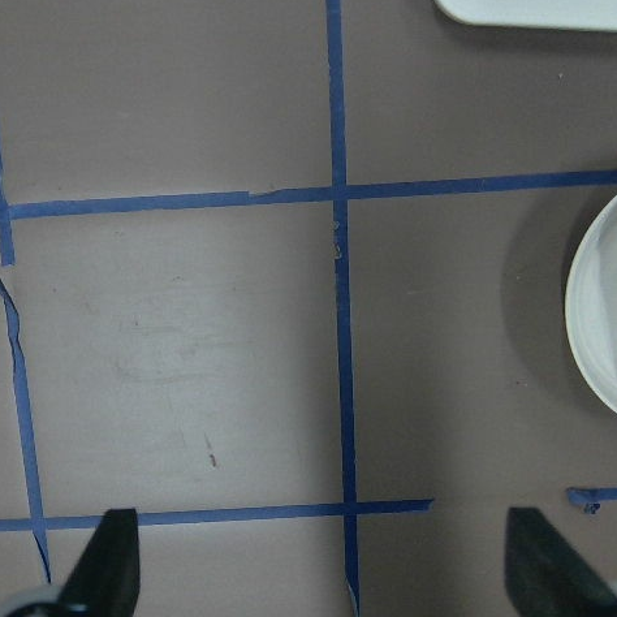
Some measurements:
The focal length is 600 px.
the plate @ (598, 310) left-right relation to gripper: right
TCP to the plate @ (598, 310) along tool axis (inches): 11.0
